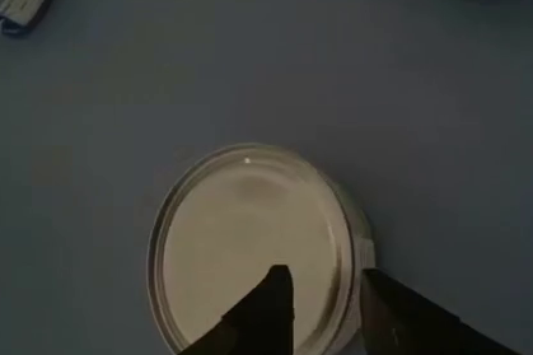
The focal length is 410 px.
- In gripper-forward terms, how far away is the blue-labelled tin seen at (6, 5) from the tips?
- about 20.1 cm
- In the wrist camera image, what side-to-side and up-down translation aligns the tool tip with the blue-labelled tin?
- left: 20.3 cm and up: 9.3 cm
